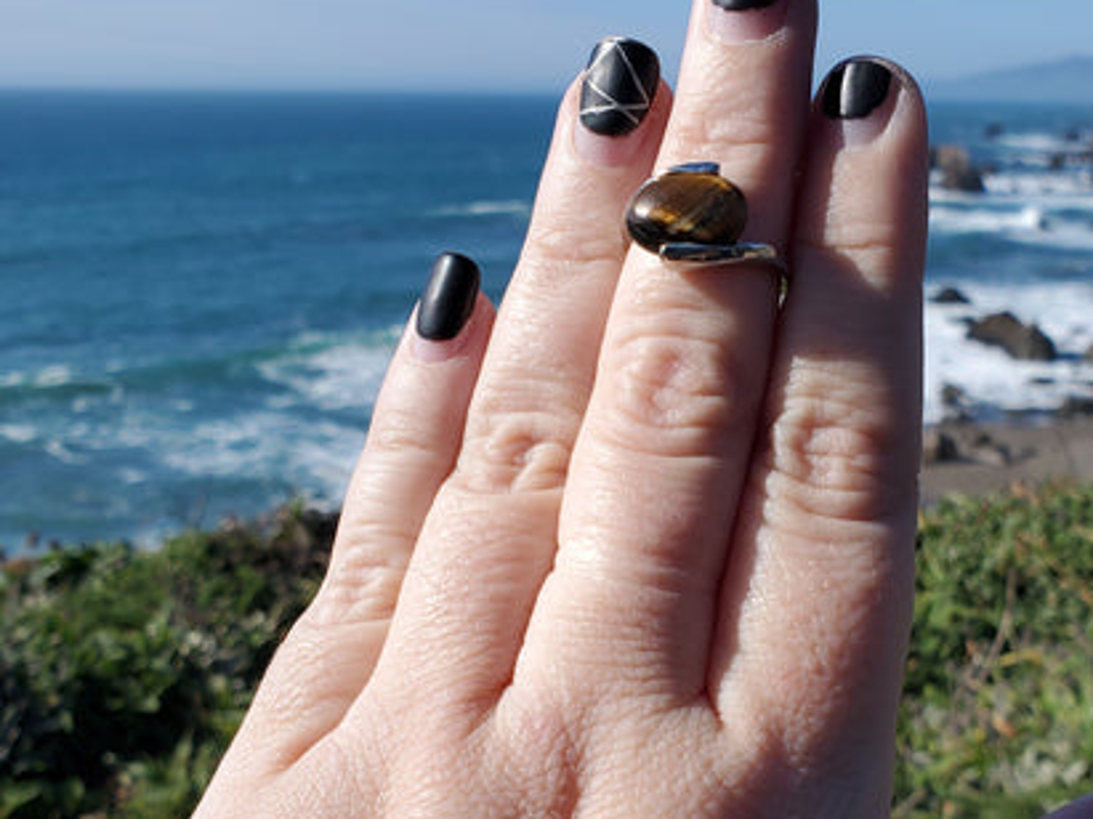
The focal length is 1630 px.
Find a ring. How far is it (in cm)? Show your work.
Location: (695, 219)
Endpoints: (636, 195), (785, 261)
Apparent span = sqrt((785 - 636)**2 + (261 - 195)**2) = 163 px
Actual span ~ 1.9 cm
Distance from the camera = focal length * actual span / apparent span = 1630 * 1.9 / 163 = 19.0 cm
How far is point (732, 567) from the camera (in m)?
0.19
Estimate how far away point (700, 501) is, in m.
0.19
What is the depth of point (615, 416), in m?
0.20
